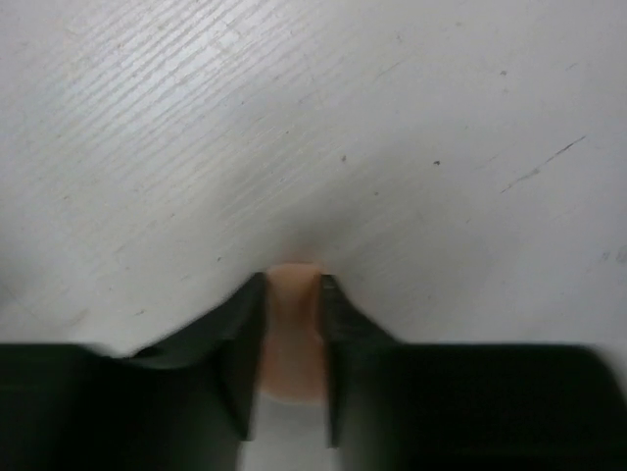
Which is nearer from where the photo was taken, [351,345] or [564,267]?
[351,345]

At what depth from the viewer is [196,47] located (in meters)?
0.128

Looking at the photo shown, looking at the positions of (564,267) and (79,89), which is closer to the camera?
(79,89)

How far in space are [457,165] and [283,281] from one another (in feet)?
0.259

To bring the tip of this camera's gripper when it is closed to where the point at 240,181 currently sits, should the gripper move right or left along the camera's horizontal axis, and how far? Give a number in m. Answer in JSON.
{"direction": "left", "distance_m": 0.019}

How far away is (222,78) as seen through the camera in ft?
0.430

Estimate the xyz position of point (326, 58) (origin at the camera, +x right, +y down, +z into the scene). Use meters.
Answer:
(0.007, -0.062, 0.132)

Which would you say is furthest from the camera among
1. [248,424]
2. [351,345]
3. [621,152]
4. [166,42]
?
[621,152]

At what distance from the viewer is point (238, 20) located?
127 mm

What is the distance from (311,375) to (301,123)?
3.82 inches

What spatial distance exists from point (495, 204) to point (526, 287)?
1.59 inches

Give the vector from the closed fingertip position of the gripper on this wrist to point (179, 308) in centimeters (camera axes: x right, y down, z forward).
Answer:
(-4.5, 1.1, 0.2)

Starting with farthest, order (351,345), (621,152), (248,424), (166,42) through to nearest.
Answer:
(621,152), (166,42), (248,424), (351,345)

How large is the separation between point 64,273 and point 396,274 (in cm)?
12.8

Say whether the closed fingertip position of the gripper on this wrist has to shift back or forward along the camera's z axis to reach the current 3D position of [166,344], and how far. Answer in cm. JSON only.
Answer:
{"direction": "back", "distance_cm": 6.9}

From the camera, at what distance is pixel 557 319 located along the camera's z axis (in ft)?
0.546

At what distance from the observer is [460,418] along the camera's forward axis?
0.030m

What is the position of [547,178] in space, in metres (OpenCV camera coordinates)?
(0.094, -0.024, 0.149)

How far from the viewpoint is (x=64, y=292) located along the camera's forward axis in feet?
0.481

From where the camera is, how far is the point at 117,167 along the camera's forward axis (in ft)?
0.446

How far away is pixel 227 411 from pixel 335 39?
0.119 m

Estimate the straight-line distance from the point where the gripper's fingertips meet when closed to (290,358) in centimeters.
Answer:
3.0

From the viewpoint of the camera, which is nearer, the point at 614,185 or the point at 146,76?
the point at 146,76

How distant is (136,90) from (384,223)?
100 mm

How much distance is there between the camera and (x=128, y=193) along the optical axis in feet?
0.455

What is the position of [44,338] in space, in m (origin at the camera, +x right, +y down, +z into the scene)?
(-0.104, 0.039, 0.151)

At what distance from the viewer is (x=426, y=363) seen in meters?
0.033
